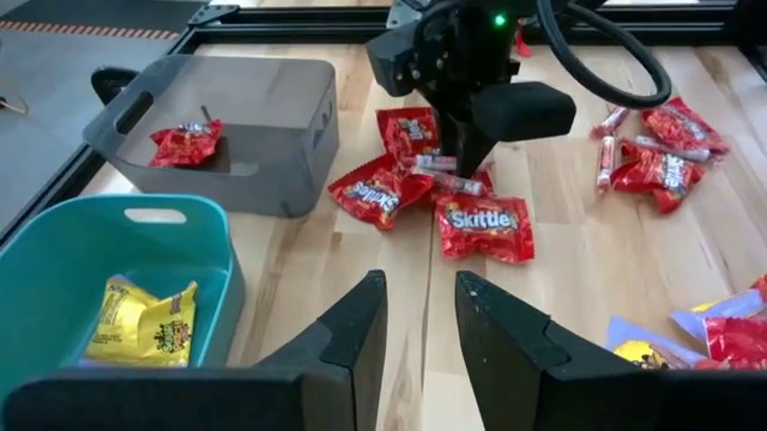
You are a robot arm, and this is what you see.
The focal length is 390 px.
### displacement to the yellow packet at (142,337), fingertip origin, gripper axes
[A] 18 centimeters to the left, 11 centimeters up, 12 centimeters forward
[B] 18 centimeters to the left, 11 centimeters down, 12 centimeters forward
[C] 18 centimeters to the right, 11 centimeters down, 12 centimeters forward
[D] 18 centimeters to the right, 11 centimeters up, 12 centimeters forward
[B] 18 centimeters to the left, 11 centimeters down, 12 centimeters forward

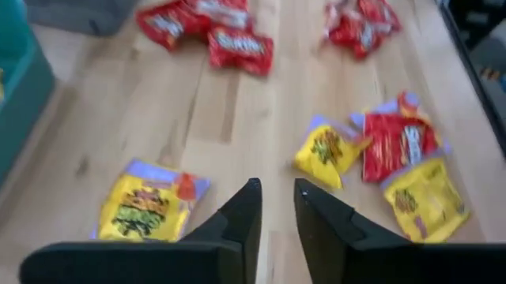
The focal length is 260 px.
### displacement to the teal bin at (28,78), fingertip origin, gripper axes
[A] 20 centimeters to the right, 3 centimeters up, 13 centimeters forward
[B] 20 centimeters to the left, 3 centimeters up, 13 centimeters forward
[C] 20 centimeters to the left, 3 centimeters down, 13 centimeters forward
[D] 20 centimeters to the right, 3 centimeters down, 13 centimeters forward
[B] 20 centimeters to the left, 3 centimeters up, 13 centimeters forward

